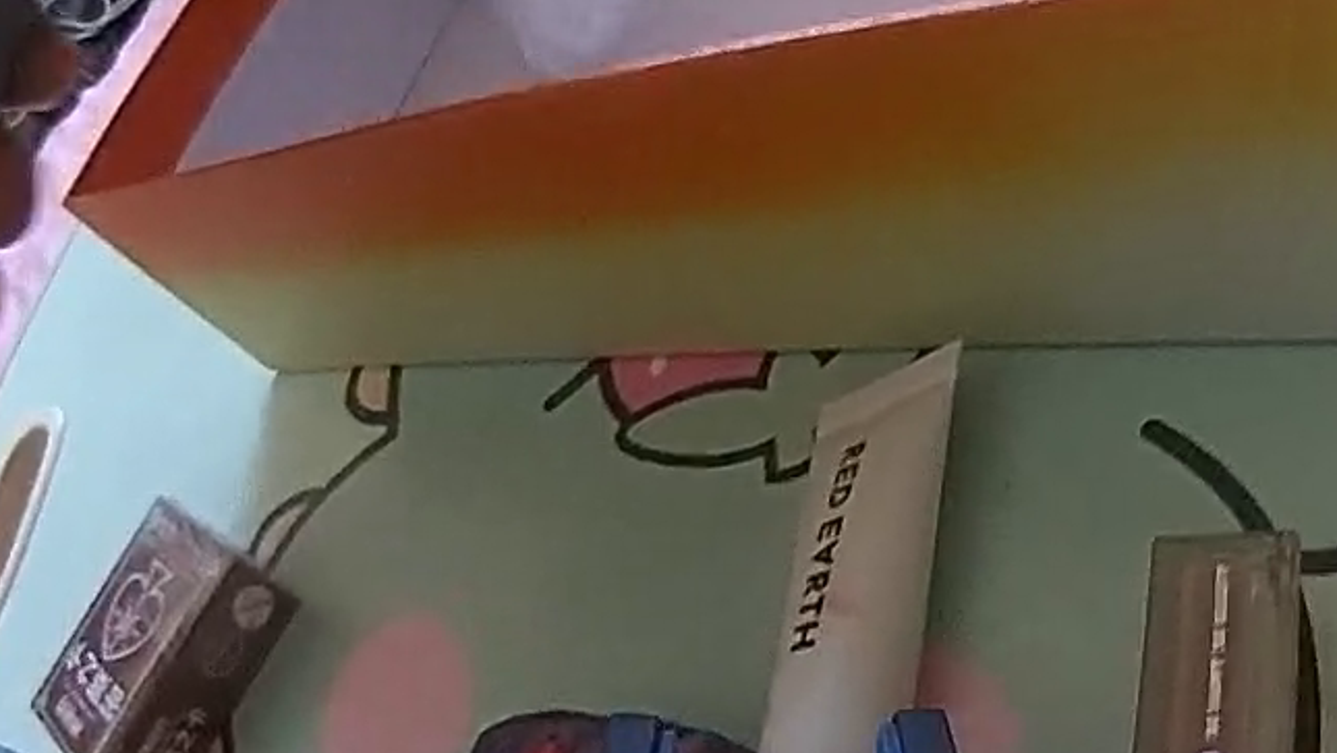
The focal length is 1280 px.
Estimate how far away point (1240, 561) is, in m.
0.137
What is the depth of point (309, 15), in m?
0.285
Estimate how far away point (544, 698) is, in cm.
19.8
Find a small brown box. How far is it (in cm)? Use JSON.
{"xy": [179, 623], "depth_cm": 22.1}
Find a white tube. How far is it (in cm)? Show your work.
Location: (859, 586)
Endpoints: (779, 636), (918, 660)
Size in pixels = √((918 - 779)² + (660 - 636)²) = 141 px
Real size ≈ 1.8 cm
Depth = focal length × real size / size in pixels = 1280 × 1.8 / 141 = 16.3 cm
